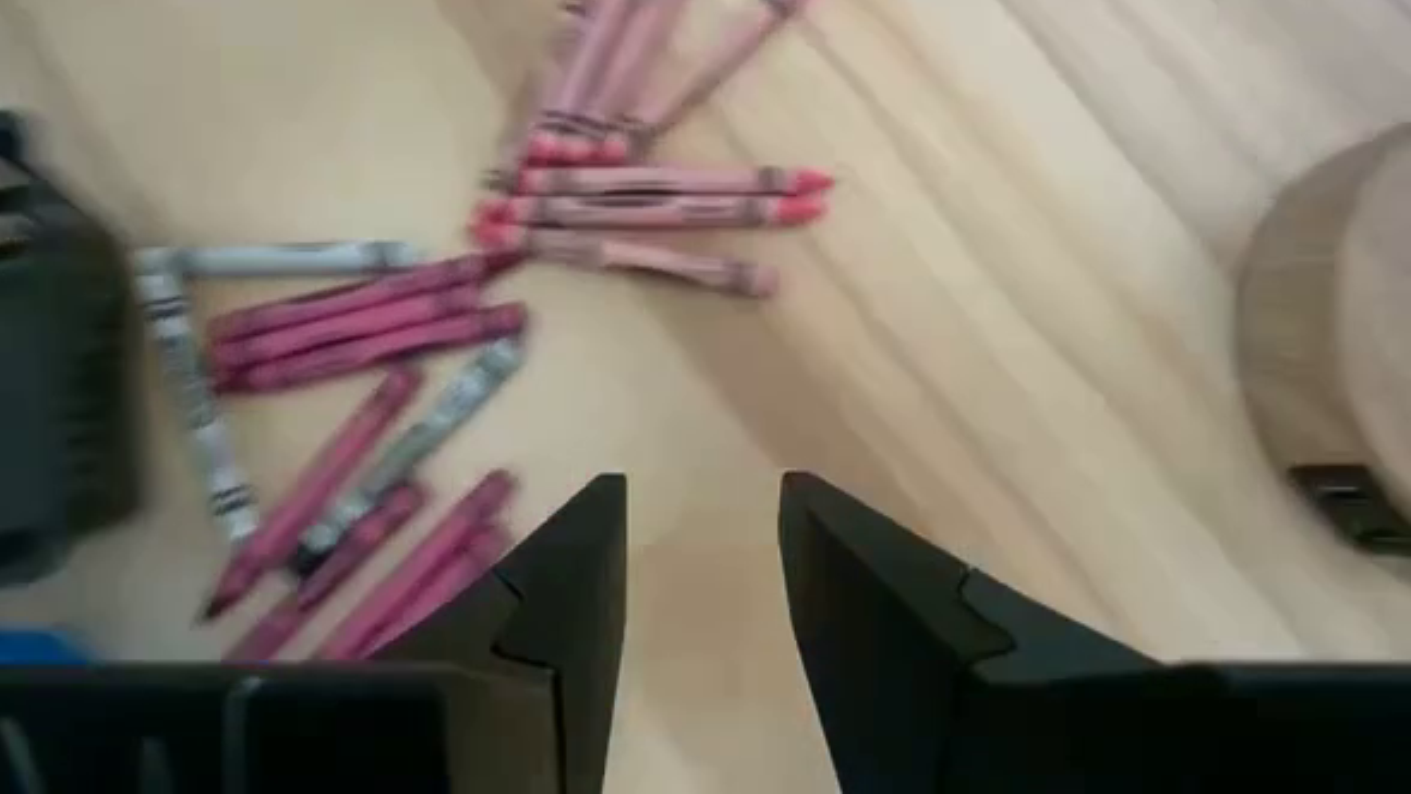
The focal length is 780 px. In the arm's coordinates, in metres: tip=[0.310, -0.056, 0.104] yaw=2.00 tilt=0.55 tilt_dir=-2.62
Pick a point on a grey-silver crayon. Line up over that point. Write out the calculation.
Grey-silver crayon: at (464, 397)
Going straight down, the gripper lands at: (702, 508)
Offset right in the image: about -0.068 m
Offset up in the image: about 0.032 m
Image right, in the arm's axes = (cos(yaw), sin(yaw)) = (cos(2.00), sin(2.00)) = (-0.416, 0.909)
Image up, in the arm's axes = (-sin(yaw), cos(yaw)) = (-0.909, -0.416)
Move = offset right * image right + offset up * image up = -0.068 * (-0.416, 0.909) + 0.032 * (-0.909, -0.416) = (-0.001, -0.075) m
Target = tip + move = (0.310, -0.056) + (-0.001, -0.075) = (0.309, -0.131) m
Distance to move = sqrt((-0.001)^2 + (-0.075)^2) = 0.075 m
Already lined up (within 0.02 m)? 0.075 >= 0.02, so no
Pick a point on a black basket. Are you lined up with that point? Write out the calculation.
Black basket: at (5, 325)
Going straight down, the gripper lands at: (702, 508)
Offset right in the image: about -0.211 m
Offset up in the image: about 0.055 m
Image right, in the arm's axes = (cos(yaw), sin(yaw)) = (cos(2.00), sin(2.00)) = (-0.416, 0.909)
Image up, in the arm's axes = (-sin(yaw), cos(yaw)) = (-0.909, -0.416)
Move = offset right * image right + offset up * image up = -0.211 * (-0.416, 0.909) + 0.055 * (-0.909, -0.416) = (0.038, -0.215) m
Target = tip + move = (0.310, -0.056) + (0.038, -0.215) = (0.348, -0.271) m
Distance to move = sqrt(0.038^2 + (-0.215)^2) = 0.218 m
Lined up (within 0.02 m)? 0.218 >= 0.02, so no
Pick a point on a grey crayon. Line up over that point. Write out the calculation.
Grey crayon: at (166, 305)
Going straight down, the gripper lands at: (702, 508)
Offset right in the image: about -0.158 m
Offset up in the image: about 0.059 m
Image right, in the arm's axes = (cos(yaw), sin(yaw)) = (cos(2.00), sin(2.00)) = (-0.416, 0.909)
Image up, in the arm's axes = (-sin(yaw), cos(yaw)) = (-0.909, -0.416)
Move = offset right * image right + offset up * image up = -0.158 * (-0.416, 0.909) + 0.059 * (-0.909, -0.416) = (0.012, -0.168) m
Target = tip + move = (0.310, -0.056) + (0.012, -0.168) = (0.322, -0.224) m
Distance to move = sqrt(0.012^2 + (-0.168)^2) = 0.168 m
Already lined up (within 0.02 m)? 0.168 >= 0.02, so no
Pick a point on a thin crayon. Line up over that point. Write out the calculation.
Thin crayon: at (262, 555)
Going straight down, the gripper lands at: (702, 508)
Offset right in the image: about -0.123 m
Offset up in the image: about -0.013 m
Image right, in the arm's axes = (cos(yaw), sin(yaw)) = (cos(2.00), sin(2.00)) = (-0.416, 0.909)
Image up, in the arm's axes = (-sin(yaw), cos(yaw)) = (-0.909, -0.416)
Move = offset right * image right + offset up * image up = -0.123 * (-0.416, 0.909) + (-0.013) * (-0.909, -0.416) = (0.063, -0.106) m
Target = tip + move = (0.310, -0.056) + (0.063, -0.106) = (0.373, -0.162) m
Distance to move = sqrt(0.063^2 + (-0.106)^2) = 0.123 m
Already lined up (within 0.02 m)? 0.123 >= 0.02, so no
